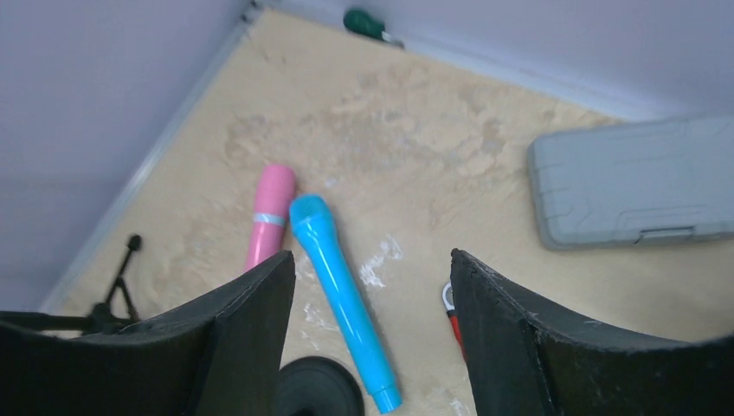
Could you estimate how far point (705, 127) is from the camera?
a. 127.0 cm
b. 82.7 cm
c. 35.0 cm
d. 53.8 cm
c
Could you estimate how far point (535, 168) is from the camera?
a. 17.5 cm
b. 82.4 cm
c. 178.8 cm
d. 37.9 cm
d
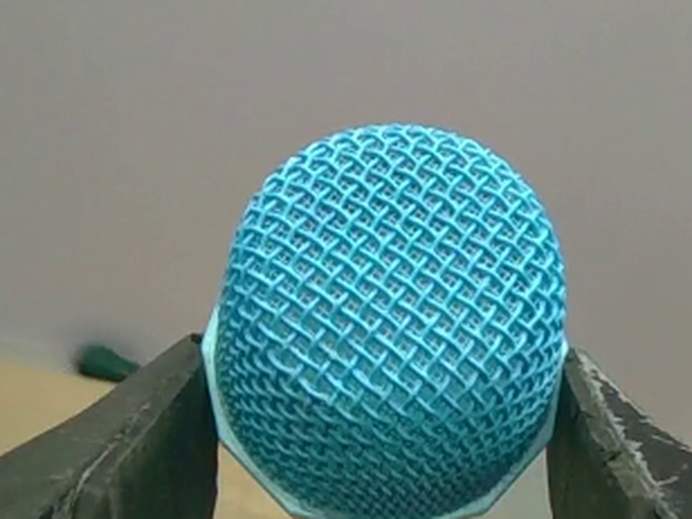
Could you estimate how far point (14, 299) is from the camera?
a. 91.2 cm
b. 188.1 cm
a
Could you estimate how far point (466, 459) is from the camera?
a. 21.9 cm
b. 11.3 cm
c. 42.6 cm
b
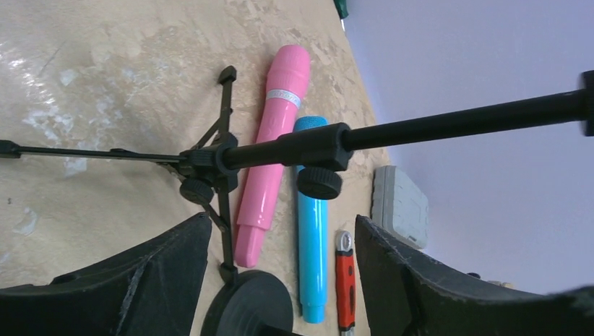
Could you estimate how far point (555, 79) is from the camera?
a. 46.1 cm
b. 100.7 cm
a
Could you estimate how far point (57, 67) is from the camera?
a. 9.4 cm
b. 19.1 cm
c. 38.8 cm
b
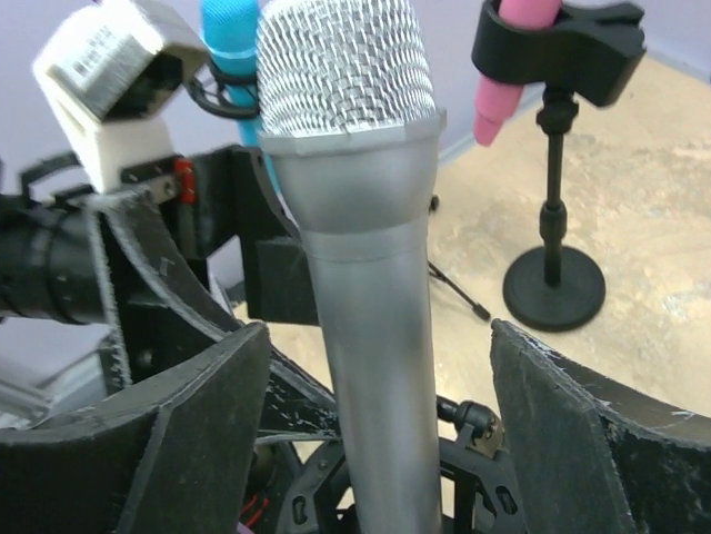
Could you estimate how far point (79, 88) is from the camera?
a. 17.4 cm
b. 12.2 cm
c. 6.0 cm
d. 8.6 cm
a
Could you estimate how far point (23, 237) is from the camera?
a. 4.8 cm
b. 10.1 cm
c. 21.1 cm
c
